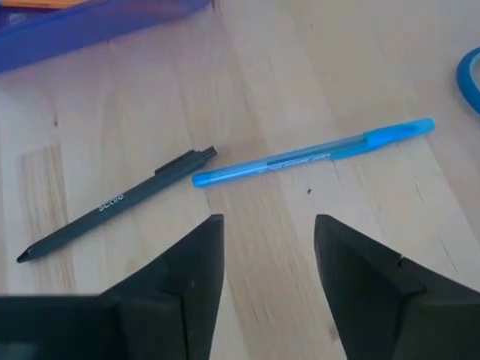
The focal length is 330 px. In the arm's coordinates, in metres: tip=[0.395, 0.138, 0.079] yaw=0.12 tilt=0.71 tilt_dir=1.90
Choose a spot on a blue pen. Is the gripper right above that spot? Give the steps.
Blue pen: at (313, 153)
Going straight down, the gripper lands at: (285, 258)
Error right in the image ≈ 0.021 m
Error up in the image ≈ 0.063 m
Image right, in the arm's axes = (cos(yaw), sin(yaw)) = (cos(0.12), sin(0.12)) = (0.993, 0.120)
Image up, in the arm's axes = (-sin(yaw), cos(yaw)) = (-0.120, 0.993)
Move = error right · image right + error up · image up = 0.021 · (0.993, 0.120) + 0.063 · (-0.120, 0.993) = (0.013, 0.065) m
Target = tip + move = (0.395, 0.138) + (0.013, 0.065) = (0.408, 0.203) m
Distance to move = √(0.013² + 0.065²) = 0.066 m
Lined up (within 0.02 m)? 0.066 ≥ 0.02, so no
